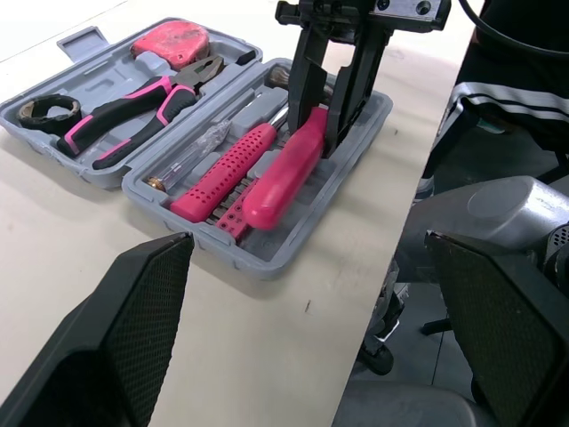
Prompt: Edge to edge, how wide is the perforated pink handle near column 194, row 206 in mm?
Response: 20

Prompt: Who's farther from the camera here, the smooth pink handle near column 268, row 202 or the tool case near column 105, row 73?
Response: tool case

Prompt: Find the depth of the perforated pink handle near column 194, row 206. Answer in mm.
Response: 207

